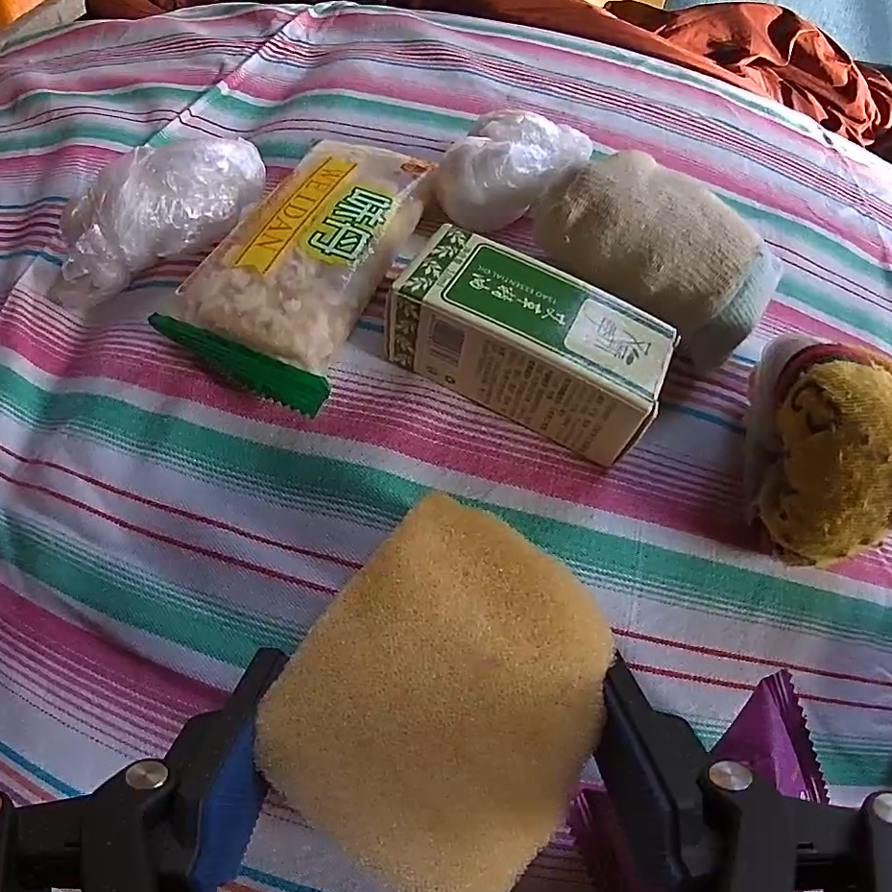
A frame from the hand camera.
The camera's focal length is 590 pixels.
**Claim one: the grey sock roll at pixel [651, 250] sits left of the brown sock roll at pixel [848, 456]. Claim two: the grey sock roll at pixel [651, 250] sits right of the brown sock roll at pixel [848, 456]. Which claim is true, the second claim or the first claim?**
the first claim

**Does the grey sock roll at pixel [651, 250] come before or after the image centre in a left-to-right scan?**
after

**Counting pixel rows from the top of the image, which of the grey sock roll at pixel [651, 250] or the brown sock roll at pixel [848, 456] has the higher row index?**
the brown sock roll

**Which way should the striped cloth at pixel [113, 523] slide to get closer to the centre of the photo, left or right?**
right

